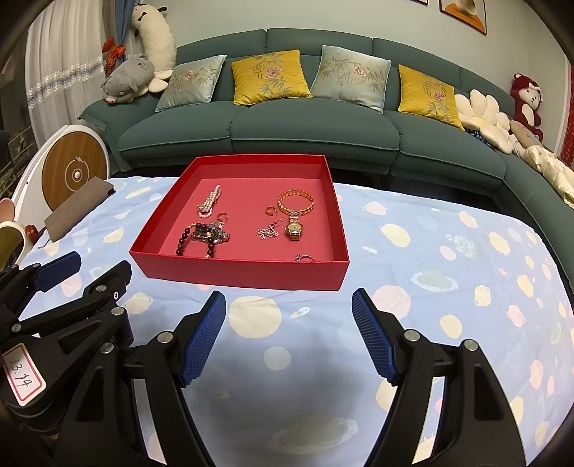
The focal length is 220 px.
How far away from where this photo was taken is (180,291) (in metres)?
0.23

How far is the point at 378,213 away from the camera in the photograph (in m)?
0.33

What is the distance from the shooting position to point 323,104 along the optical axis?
923 mm

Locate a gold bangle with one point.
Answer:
(296, 203)

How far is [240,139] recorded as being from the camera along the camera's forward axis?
2.771 feet

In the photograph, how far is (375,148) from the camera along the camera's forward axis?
794 mm

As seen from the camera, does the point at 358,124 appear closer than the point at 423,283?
No

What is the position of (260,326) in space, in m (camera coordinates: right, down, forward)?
(-0.027, 0.092, 0.204)

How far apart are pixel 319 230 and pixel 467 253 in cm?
25.1

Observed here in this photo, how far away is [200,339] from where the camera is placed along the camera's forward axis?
0.08 meters

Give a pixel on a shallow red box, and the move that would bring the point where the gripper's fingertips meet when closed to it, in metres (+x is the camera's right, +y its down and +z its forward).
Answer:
(244,277), offset (-0.045, 0.009, 0.091)

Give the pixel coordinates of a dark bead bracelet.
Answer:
(205, 235)

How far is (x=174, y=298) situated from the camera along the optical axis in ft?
0.73

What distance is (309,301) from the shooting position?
224 mm

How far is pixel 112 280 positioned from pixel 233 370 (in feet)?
0.43

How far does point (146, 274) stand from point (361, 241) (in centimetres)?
28.6

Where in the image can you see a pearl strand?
(210, 203)

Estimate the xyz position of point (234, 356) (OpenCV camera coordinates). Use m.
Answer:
(-0.049, 0.115, 0.180)

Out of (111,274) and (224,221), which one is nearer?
(111,274)

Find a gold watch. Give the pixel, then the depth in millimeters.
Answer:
[294,226], 288 millimeters

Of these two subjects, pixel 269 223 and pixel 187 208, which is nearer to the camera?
pixel 269 223

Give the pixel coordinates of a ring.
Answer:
(301, 257)

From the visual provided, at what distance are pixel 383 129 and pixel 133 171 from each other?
4.606ft
